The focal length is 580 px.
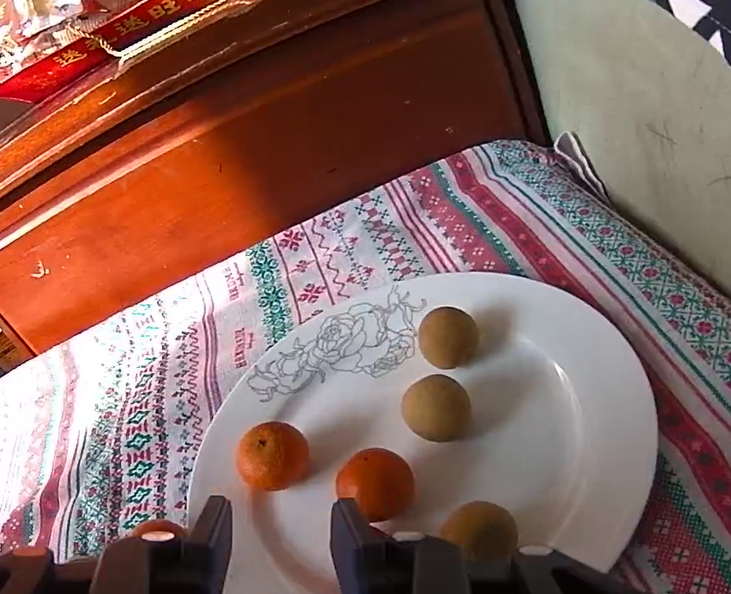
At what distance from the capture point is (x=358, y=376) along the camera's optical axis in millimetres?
290

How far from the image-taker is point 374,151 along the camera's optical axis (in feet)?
1.307

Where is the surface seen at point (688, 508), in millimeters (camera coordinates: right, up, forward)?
(121, -71, 180)

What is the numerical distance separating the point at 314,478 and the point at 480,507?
0.089 m

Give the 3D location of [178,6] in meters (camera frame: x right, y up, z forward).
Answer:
(-0.167, 0.287, 0.498)

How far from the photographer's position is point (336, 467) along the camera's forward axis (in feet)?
0.820

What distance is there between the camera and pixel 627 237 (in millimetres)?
288

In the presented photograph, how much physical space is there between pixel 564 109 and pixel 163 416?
0.325 meters

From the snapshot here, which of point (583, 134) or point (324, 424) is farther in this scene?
point (583, 134)

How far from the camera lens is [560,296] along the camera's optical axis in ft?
0.880

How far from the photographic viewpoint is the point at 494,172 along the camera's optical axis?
0.395 meters

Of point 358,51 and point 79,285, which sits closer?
point 358,51

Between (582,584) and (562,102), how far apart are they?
1.164 ft

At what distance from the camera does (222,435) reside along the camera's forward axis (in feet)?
0.901

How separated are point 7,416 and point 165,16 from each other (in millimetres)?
398

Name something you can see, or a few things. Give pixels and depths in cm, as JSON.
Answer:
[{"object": "white plate", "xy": [582, 474], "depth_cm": 20.1}]

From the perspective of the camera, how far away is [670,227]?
29.1 centimetres

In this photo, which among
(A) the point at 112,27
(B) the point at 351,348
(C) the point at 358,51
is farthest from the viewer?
(A) the point at 112,27
